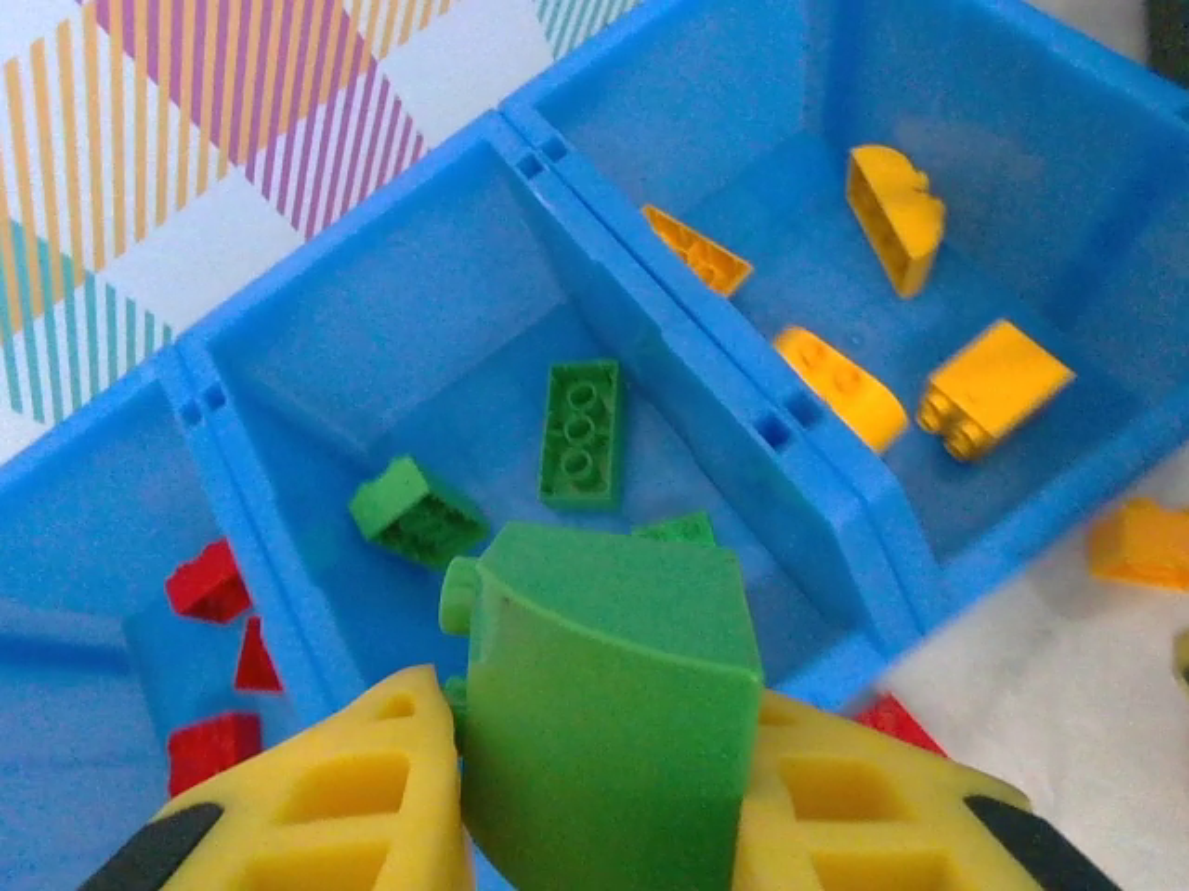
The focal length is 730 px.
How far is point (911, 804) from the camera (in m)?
0.062
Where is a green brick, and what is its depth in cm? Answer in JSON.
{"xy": [405, 511], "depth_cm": 28.7}
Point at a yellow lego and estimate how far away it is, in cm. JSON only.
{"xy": [901, 218], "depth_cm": 30.3}
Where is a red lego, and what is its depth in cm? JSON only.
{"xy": [205, 589], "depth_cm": 32.5}
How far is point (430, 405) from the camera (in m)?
0.366
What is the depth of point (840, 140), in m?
0.350
